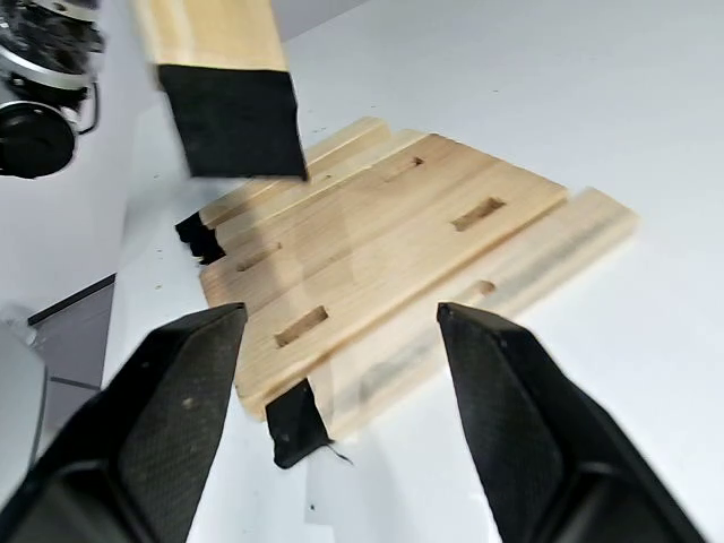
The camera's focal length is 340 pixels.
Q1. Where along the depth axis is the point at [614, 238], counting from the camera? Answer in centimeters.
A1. ~18.9 cm.

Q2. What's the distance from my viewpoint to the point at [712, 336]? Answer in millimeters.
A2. ~164 mm.

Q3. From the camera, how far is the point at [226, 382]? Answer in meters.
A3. ~0.088 m.

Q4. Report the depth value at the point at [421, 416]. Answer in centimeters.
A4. ~17.9 cm.

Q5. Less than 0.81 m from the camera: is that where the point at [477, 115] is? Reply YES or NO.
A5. YES.

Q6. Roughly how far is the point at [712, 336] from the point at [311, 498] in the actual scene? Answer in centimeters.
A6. ~21.0 cm.

